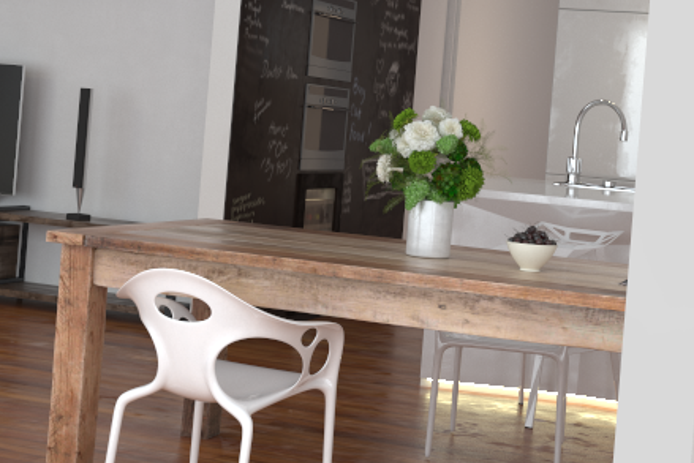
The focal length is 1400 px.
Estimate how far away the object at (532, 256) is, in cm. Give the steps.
Edge pixels: (507, 246), (556, 248)
Physical size ≈ 14.0 cm
Size in pixels = √((556 - 507)² + (248 - 246)²) = 49 px
Depth = focal length · physical size / size in pixels = 1400 · 14.0 / 49 = 400.0 cm
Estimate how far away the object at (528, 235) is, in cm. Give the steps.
Edge pixels: (507, 239), (555, 242)
Physical size ≈ 13.7 cm
Size in pixels = √((555 - 507)² + (242 - 239)²) = 48 px
Depth = focal length · physical size / size in pixels = 1400 · 13.7 / 48 = 399.6 cm
